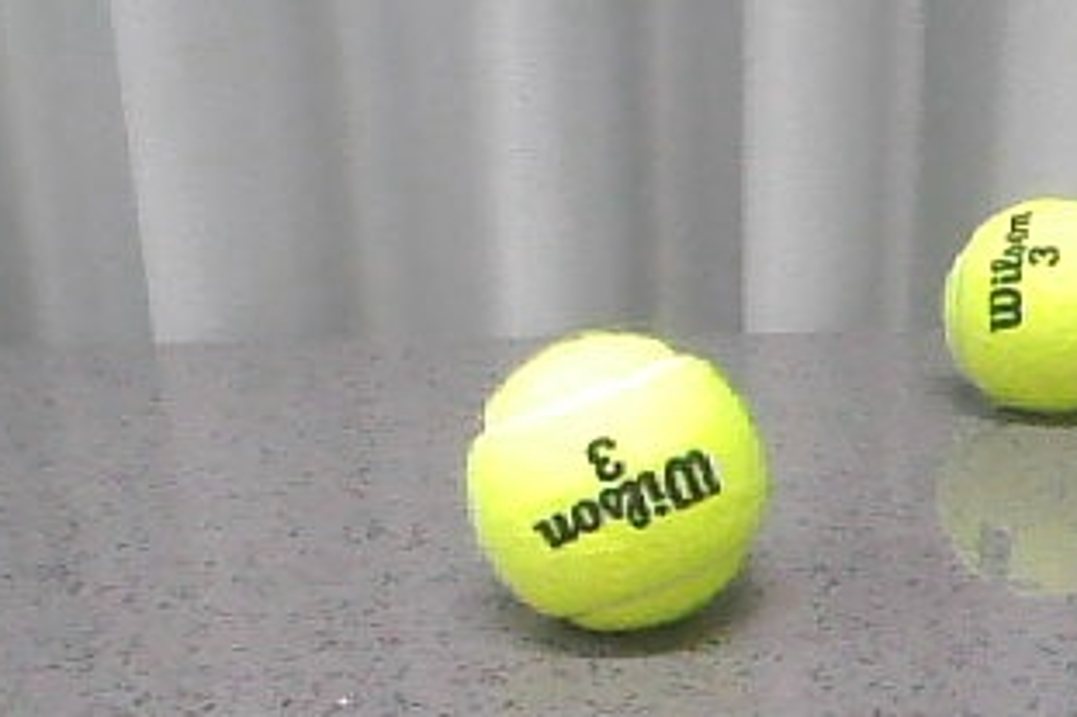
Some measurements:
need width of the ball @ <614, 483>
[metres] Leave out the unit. 0.067
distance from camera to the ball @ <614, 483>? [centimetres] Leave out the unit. 36.5
